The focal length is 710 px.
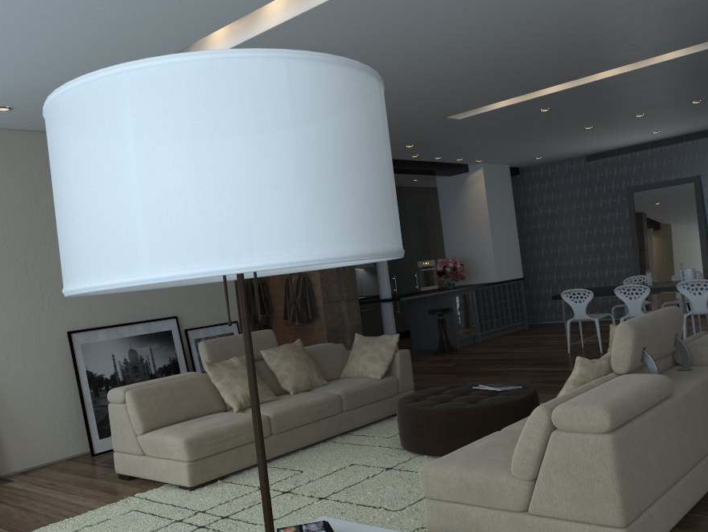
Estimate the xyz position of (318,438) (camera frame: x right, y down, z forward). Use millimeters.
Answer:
(-282, 1382, 5695)

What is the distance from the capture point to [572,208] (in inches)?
517

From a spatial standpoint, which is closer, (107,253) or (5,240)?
(107,253)

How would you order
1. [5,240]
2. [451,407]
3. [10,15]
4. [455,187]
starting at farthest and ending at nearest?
[455,187] → [5,240] → [451,407] → [10,15]

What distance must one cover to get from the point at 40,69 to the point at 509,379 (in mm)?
5526

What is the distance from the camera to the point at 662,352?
387 cm

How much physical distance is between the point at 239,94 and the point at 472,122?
769cm

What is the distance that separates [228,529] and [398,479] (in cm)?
115

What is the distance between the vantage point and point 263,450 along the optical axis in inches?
58.5

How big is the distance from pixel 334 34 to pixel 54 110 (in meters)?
3.86

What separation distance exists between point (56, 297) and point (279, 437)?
261cm

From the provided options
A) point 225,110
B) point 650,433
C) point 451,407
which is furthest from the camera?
point 451,407

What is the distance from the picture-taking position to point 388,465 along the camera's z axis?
4863 mm

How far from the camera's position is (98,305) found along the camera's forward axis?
6752 mm

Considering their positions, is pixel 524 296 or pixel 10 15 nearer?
pixel 10 15

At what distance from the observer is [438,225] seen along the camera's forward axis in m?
15.0

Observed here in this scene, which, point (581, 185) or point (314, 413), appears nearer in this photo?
point (314, 413)

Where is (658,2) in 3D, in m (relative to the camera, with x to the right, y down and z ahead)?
(2.15, -1.86, 5.03)

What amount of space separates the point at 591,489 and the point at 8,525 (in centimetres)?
370

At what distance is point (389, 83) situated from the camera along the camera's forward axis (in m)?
6.33

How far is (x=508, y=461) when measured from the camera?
331 centimetres

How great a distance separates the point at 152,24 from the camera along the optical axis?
4.30 metres

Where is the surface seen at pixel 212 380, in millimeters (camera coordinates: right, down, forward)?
(-1122, 903, 5615)
